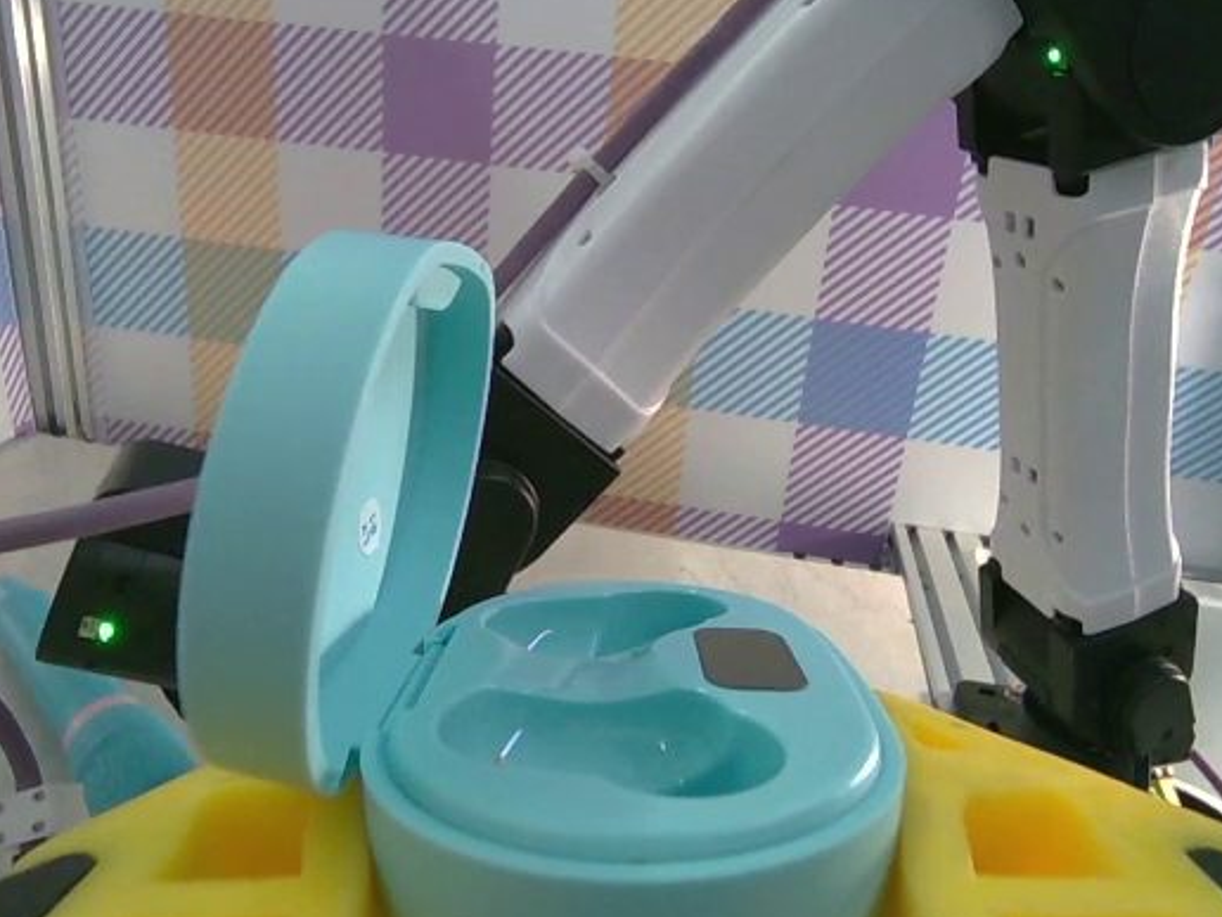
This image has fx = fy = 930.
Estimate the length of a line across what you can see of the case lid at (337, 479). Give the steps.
Real size ≈ 4.2 cm
Edges: (264, 774), (398, 238)
Size in the image = √((398 - 264)² + (774 - 238)²) = 552 px
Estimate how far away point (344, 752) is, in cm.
7.5
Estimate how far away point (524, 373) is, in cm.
26.7
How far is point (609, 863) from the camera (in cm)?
6.1
